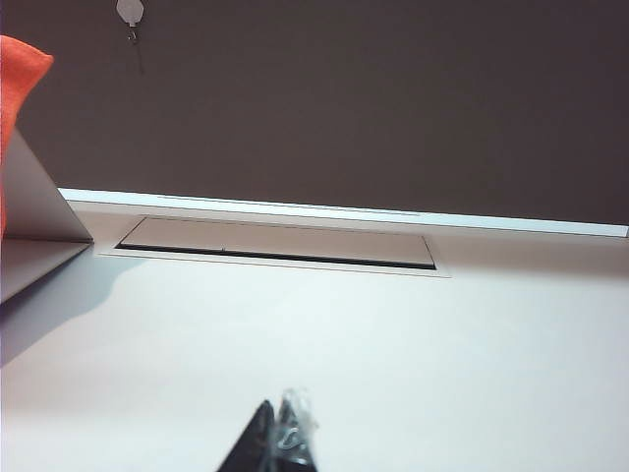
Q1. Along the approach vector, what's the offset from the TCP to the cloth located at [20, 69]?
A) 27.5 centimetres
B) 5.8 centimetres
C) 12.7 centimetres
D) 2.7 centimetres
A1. A) 27.5 centimetres

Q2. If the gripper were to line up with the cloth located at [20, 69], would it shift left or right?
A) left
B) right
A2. A) left

